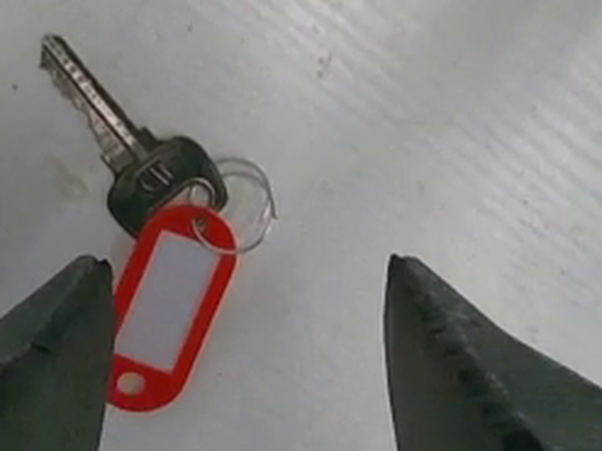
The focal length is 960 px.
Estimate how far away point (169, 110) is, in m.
0.209
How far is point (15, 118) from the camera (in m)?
0.207
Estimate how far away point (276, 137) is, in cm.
21.1
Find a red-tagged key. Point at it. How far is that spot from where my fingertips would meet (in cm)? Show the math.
Where the fingertips would meet: pixel (252, 274), depth ≈ 14.9 cm
Red-tagged key: pixel (171, 288), depth ≈ 21.2 cm
Forward = object depth - fingertip depth = 21.2 - 14.9 = 6.3 cm
Right of the fingertips ≈ -1.8 cm
Down from the fingertips ≈ 1.1 cm
Straight-line distance = sqrt(forward^2 + right^2 + down^2) = sqrt(6.3^2 + (-1.8)^2 + 1.1^2) = 6.6 cm
